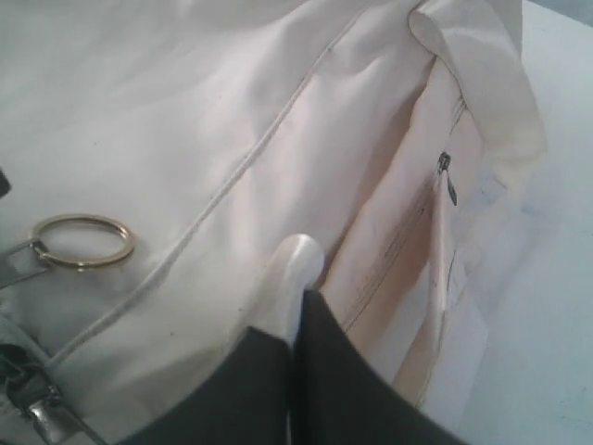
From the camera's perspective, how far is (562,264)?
1.133ft

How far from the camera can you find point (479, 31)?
0.948 feet

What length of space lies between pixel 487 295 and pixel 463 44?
0.174 meters

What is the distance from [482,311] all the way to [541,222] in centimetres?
9.5

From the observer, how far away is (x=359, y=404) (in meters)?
0.070

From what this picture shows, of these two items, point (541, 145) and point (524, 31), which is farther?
point (524, 31)

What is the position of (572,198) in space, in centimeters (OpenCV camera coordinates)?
(22.5, -0.4, 37.5)

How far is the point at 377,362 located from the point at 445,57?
0.621 ft

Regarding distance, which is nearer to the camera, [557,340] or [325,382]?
[325,382]

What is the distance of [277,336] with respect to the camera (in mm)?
91

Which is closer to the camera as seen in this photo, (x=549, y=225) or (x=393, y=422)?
(x=393, y=422)

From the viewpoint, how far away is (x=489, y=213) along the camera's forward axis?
0.344 meters

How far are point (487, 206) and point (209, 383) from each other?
31.2 cm

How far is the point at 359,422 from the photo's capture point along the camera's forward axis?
0.064 meters

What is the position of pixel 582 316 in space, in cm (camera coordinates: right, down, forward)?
(20.2, 8.0, 32.5)

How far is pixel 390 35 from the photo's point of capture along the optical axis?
11.16 inches

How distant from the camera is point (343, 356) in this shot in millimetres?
85
